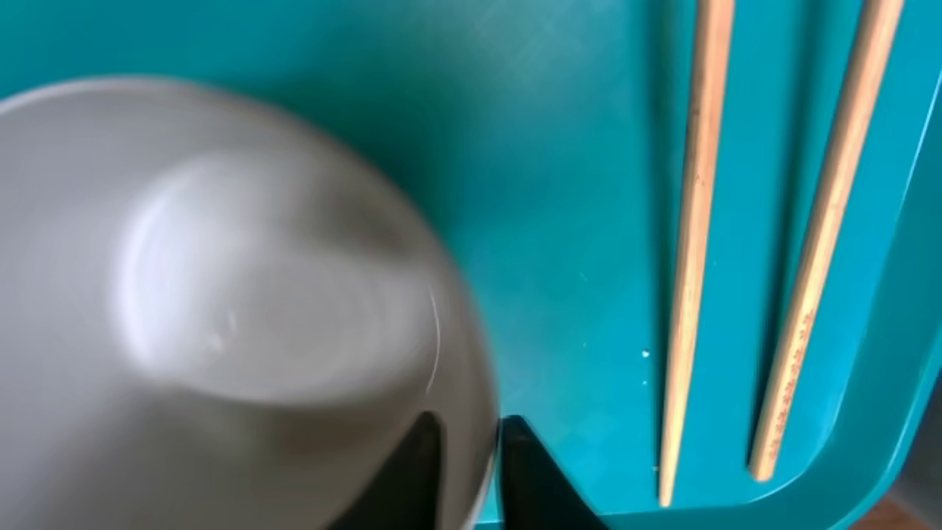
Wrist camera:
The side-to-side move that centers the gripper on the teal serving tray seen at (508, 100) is 1.0cm to the right.
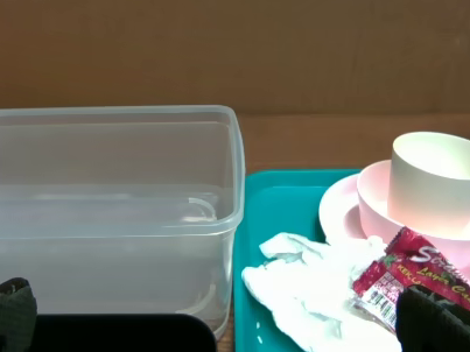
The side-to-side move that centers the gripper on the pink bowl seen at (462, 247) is 17.8cm to the right.
